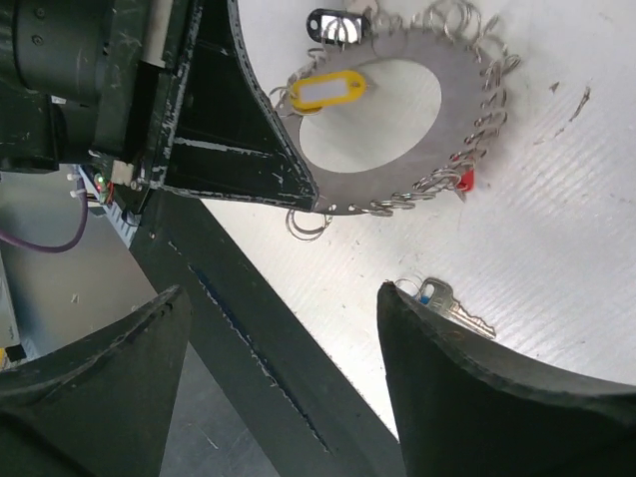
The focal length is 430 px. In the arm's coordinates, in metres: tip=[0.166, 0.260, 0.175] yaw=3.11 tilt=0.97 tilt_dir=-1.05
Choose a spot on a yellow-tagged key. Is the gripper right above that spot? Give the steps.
Yellow-tagged key: at (333, 89)
Where the gripper would land: (440, 249)
Error right in the image ≈ -0.074 m
Error up in the image ≈ 0.110 m
Image right, in the arm's axes = (cos(yaw), sin(yaw)) = (cos(3.11), sin(3.11)) = (-1.000, 0.032)
Image up, in the arm's axes = (-sin(yaw), cos(yaw)) = (-0.032, -1.000)
Move = error right * image right + error up * image up = -0.074 * (-1.000, 0.032) + 0.110 * (-0.032, -1.000) = (0.070, -0.112) m
Goal = tip + move = (0.166, 0.260) + (0.070, -0.112) = (0.236, 0.148) m
Distance to move = sqrt(0.070^2 + (-0.112)^2) = 0.132 m
Lined up (within 0.02 m)? 0.132 >= 0.02, so no
